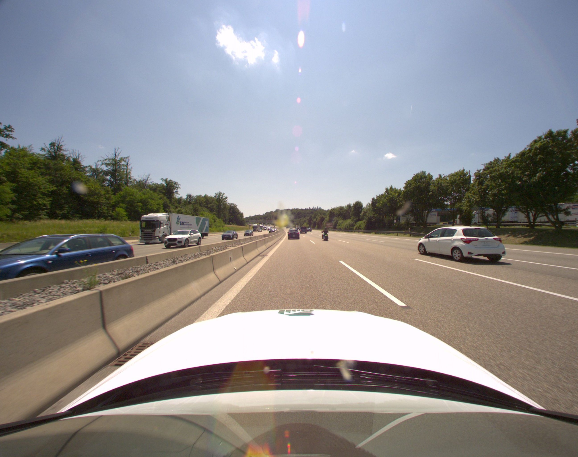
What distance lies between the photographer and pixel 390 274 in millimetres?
6958

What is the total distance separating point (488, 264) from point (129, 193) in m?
68.1

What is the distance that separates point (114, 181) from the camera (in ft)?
237

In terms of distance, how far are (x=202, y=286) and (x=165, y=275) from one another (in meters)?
1.33

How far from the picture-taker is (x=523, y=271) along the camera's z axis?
6833 millimetres

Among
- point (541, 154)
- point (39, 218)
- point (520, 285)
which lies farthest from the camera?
point (39, 218)

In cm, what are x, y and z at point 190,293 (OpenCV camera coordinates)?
(-214, 137, 450)

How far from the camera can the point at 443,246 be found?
32.7ft

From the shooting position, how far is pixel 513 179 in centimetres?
2149

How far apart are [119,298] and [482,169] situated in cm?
3993

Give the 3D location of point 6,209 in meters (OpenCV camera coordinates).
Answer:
(-36.92, -2.28, 27.84)

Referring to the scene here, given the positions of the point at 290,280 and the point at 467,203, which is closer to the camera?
the point at 290,280

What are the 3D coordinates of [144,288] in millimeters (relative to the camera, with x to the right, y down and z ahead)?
(-2324, 943, 3389)

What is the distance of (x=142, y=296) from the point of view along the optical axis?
130 inches

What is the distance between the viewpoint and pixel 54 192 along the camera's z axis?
134 feet

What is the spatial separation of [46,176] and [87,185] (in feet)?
20.4

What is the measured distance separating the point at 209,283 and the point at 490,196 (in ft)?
111

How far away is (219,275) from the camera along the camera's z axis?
6.32m

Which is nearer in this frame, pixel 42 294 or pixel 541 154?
pixel 42 294

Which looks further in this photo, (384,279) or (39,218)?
(39,218)

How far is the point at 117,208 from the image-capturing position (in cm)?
4709

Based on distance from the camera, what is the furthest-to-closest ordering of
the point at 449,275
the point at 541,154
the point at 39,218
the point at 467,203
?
the point at 39,218 → the point at 467,203 → the point at 541,154 → the point at 449,275

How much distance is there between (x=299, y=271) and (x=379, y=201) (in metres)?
55.1
